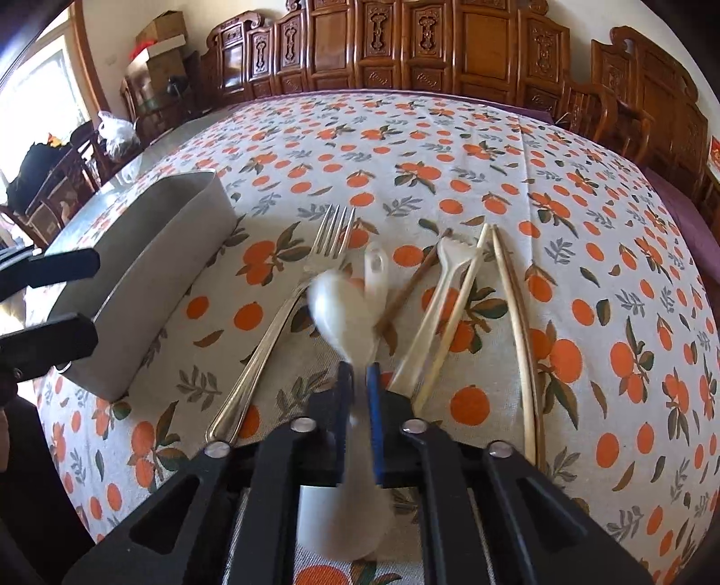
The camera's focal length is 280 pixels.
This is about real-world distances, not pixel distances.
The direct distance between the spot at 305,227 and the spot at 548,409 works out to 211 millimeters.
The estimated distance from the spot at 170,397 to the spot at 527,278 is 249 millimeters.
distance from the spot at 539,399 to the spot at 379,71 is roughly 1328 millimeters
From the camera's viewpoint, the farther of the spot at 305,227 and the spot at 539,399 is the spot at 305,227.
The spot at 548,409 is at a depth of 115 millimeters.
The distance between the lens and the spot at 379,71 is 899 millimeters.
Looking at the spot at 527,278 and the spot at 170,397, the one further back is the spot at 527,278.
The range from the camera to the spot at 299,269 is 189 millimeters.
